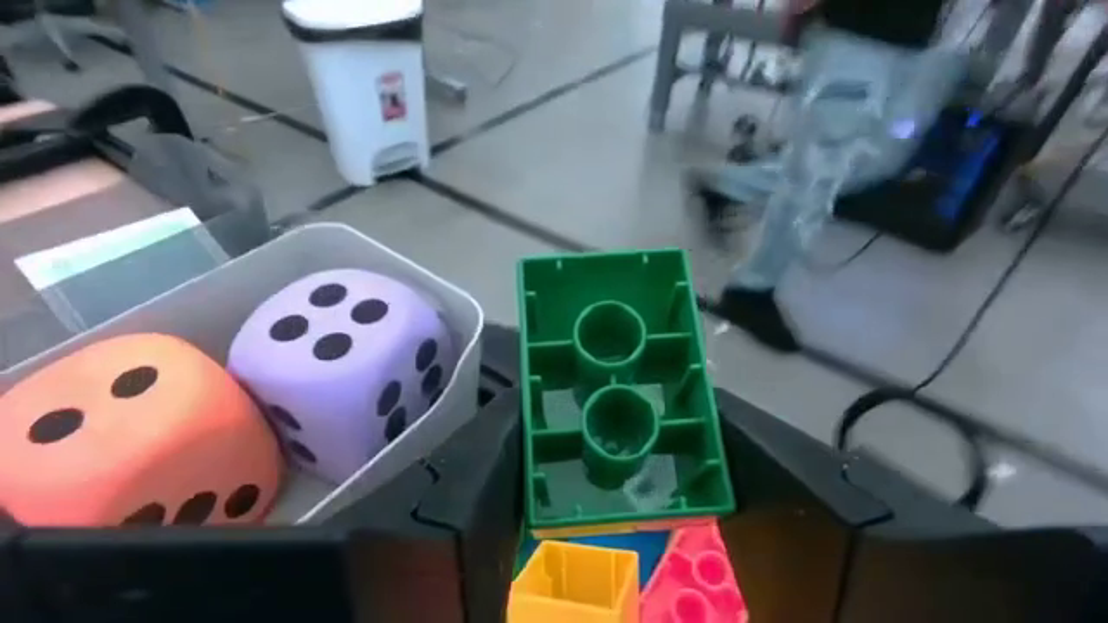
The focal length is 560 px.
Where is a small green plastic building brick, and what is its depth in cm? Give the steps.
Pixel: (625, 473)
Edges: (610, 253), (631, 529)
Apparent size = √((631 − 610)² + (529 − 253)²) = 277 px
Actual size ≈ 5.0 cm
Distance from the camera = focal length × actual size / apparent size = 560 × 5.0 / 277 = 10.1 cm
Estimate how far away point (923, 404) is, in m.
1.402
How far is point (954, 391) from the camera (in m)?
1.451
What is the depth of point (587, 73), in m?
3.093
